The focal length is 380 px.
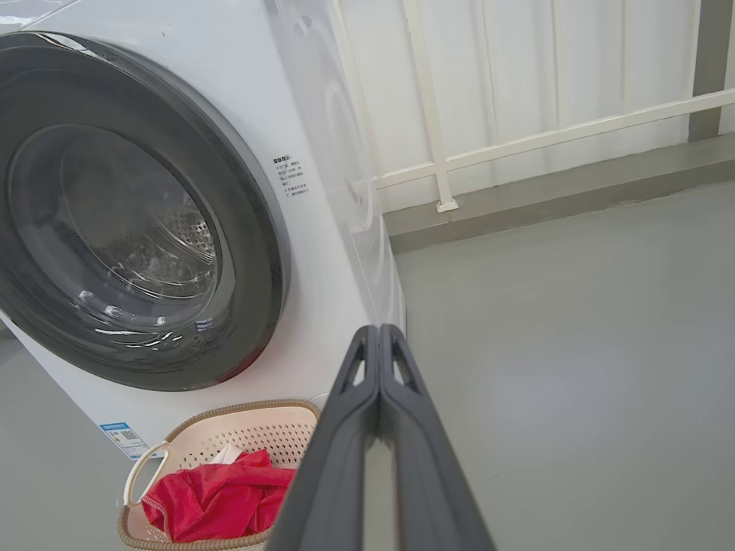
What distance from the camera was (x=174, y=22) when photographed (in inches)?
14.10

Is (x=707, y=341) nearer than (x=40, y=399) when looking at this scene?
Yes

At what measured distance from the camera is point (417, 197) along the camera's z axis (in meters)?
1.297

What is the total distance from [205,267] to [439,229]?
80.2 cm

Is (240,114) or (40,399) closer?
(240,114)

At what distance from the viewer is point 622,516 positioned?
1.452 ft

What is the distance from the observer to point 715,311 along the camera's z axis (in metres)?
0.659

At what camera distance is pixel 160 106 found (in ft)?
1.177

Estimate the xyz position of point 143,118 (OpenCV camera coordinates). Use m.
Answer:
(-0.229, -0.161, 0.374)

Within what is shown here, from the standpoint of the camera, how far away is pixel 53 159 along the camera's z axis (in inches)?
18.62

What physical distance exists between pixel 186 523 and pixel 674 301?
0.890m

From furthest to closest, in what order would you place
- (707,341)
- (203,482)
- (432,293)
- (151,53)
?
(432,293) > (707,341) > (203,482) > (151,53)

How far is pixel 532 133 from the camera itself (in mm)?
1181

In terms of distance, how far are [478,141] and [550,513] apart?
3.426 feet

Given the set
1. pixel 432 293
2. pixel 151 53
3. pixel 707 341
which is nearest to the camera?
pixel 151 53

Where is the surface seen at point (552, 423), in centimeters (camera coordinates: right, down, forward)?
(28.3, 22.8, 57.6)

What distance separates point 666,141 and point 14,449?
83.79 inches

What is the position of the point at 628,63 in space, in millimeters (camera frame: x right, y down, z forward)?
(760, -619, 1068)

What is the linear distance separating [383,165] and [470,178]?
0.313 metres

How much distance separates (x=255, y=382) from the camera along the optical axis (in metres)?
0.593

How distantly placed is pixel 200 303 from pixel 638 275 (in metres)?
0.870

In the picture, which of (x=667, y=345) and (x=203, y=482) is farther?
(x=667, y=345)

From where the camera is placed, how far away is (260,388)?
59.9cm
